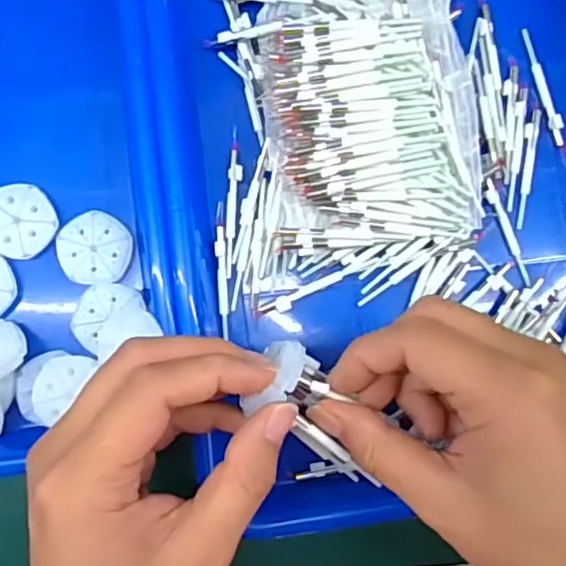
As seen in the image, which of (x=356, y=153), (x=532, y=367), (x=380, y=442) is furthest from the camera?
(x=356, y=153)

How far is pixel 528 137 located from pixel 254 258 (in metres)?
0.17

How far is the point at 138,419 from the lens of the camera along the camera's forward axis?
0.23 metres

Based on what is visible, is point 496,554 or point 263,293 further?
point 263,293

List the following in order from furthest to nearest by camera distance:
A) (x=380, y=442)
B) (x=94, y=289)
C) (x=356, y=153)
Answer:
(x=94, y=289)
(x=356, y=153)
(x=380, y=442)

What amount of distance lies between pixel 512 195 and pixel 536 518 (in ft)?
0.61

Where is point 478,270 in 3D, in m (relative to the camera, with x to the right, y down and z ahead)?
(0.108, -0.007, 0.341)

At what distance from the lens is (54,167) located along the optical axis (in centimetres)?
35.0

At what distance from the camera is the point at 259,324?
345mm

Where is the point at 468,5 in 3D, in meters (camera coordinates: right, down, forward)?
(0.103, -0.153, 0.348)

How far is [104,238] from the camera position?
1.116ft

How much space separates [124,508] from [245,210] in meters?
0.17

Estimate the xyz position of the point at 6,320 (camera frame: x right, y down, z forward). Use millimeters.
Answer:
(-144, 20, 338)

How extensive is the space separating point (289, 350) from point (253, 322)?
0.07 m

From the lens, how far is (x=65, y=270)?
0.34 metres

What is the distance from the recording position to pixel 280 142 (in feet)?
1.07

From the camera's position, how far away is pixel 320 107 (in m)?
0.30

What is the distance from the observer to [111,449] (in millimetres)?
227

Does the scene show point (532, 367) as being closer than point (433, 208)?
Yes

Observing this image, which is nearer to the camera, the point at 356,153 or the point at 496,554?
the point at 496,554

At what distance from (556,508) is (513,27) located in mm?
264

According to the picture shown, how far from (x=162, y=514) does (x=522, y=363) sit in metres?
0.15

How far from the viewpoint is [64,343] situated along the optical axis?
341mm
